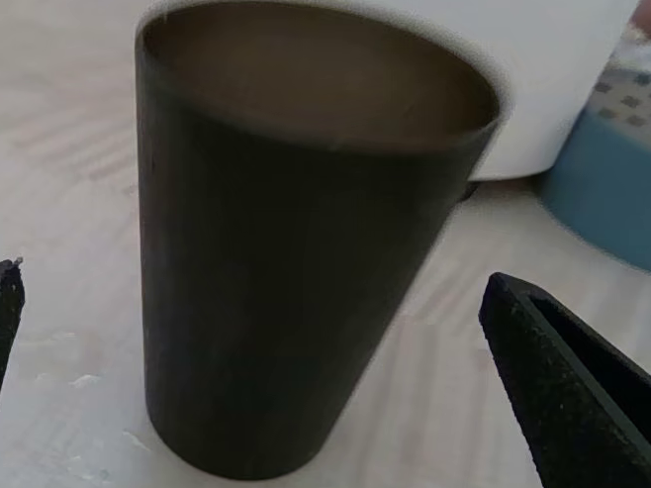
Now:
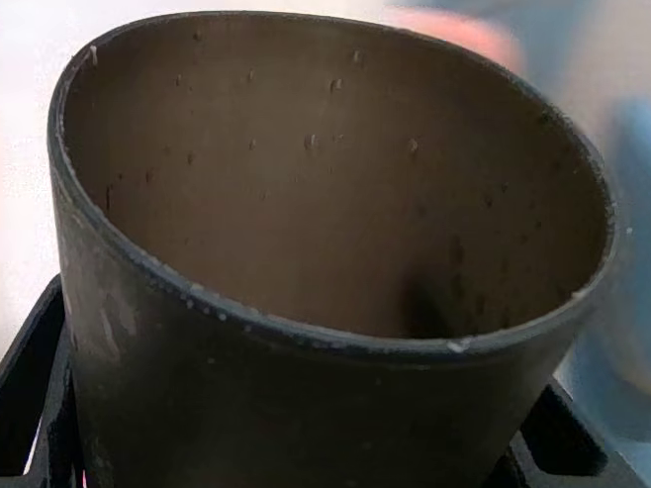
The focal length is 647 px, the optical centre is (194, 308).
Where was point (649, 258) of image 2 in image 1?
out of view
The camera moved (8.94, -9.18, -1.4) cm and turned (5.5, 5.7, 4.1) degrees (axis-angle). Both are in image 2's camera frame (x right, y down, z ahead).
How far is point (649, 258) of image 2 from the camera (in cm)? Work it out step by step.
Same point in image 1: out of view, so can't triangulate
Depth by eye ≈ 78.6 cm
